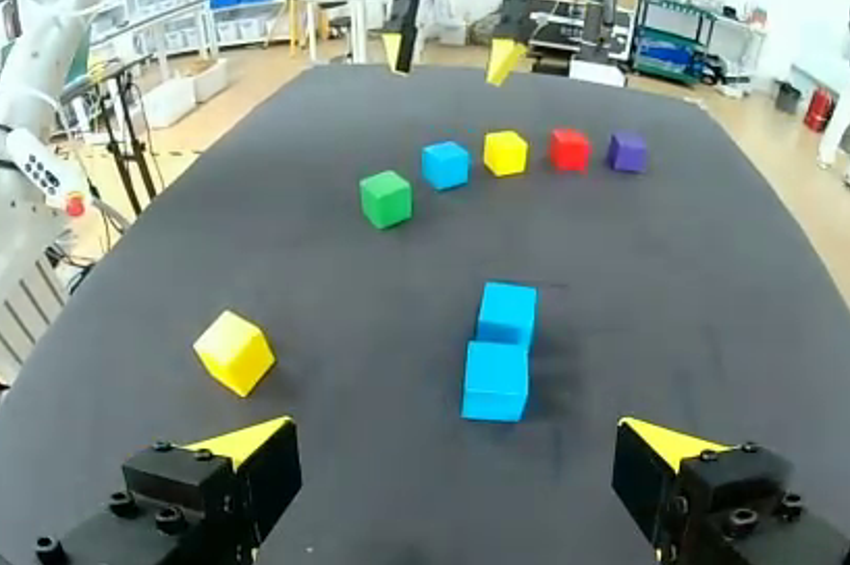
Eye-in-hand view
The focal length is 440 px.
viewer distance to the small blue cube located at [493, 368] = 8.3 in
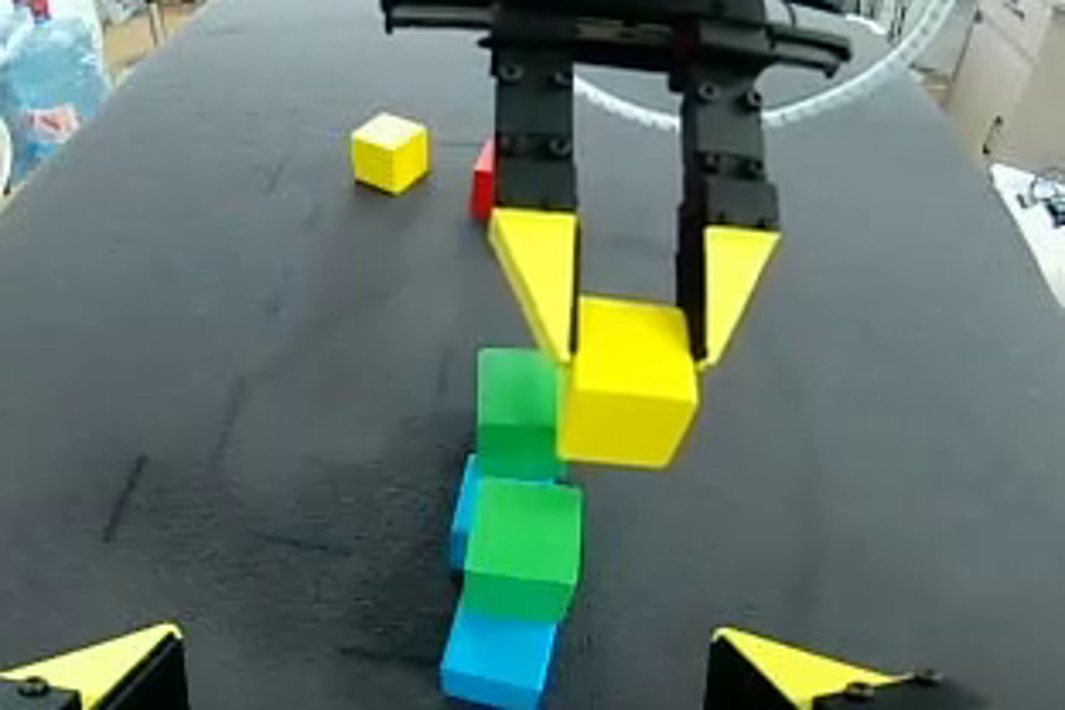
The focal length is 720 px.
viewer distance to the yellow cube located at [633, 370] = 6.7 in
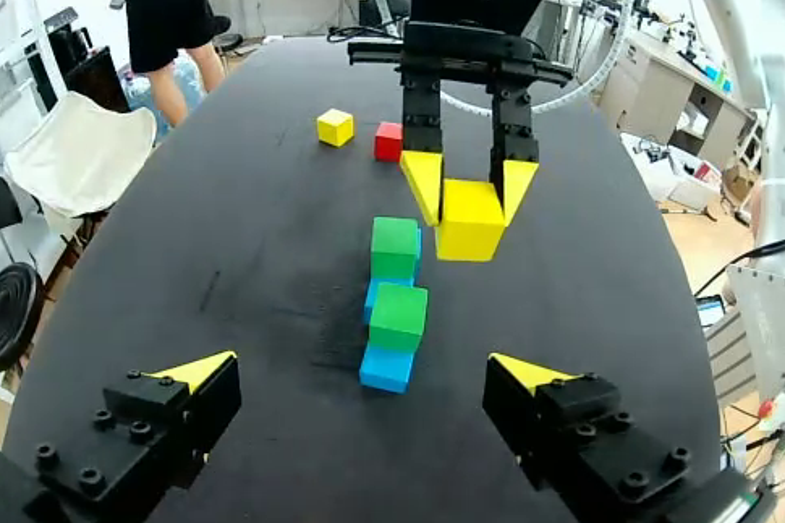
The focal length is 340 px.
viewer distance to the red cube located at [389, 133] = 13.9 in
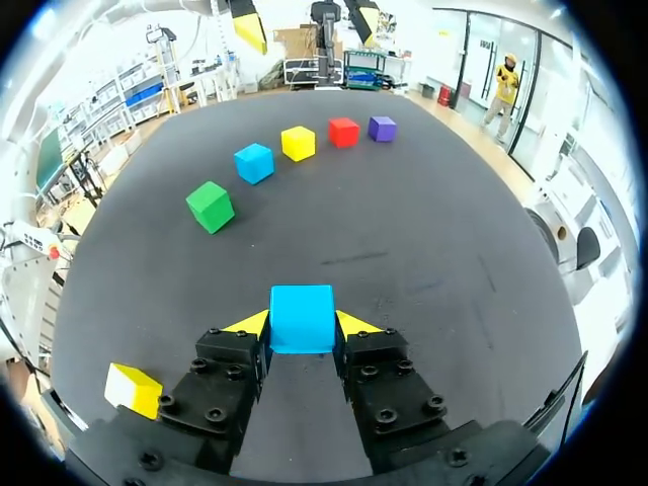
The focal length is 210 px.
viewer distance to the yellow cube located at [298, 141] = 9.0 in
